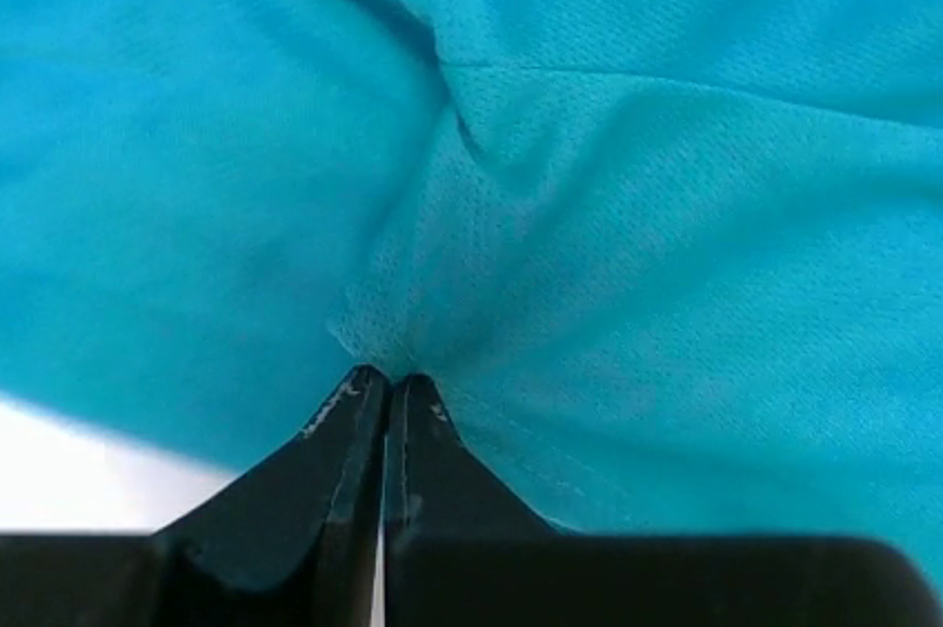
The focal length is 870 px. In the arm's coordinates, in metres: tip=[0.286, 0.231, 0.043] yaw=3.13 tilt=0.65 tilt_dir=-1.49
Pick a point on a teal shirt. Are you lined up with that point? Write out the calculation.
Teal shirt: pixel (648, 132)
Going straight down, the gripper lands at: (398, 367)
Gap right in the image ≈ 0.043 m
Gap up in the image ≈ 0.045 m
Image right, in the arm's axes = (cos(yaw), sin(yaw)) = (cos(3.13), sin(3.13)) = (-1.000, 0.012)
Image up, in the arm's axes = (-sin(yaw), cos(yaw)) = (-0.012, -1.000)
Move = gap right * image right + gap up * image up = 0.043 * (-1.000, 0.012) + 0.045 * (-0.012, -1.000) = (-0.044, -0.044) m
Target = tip + move = (0.286, 0.231) + (-0.044, -0.044) = (0.242, 0.187) m
Length of the move = sqrt((-0.044)^2 + (-0.044)^2) = 0.062 m
Lined up (within 0.02 m)? 0.062 >= 0.02, so no
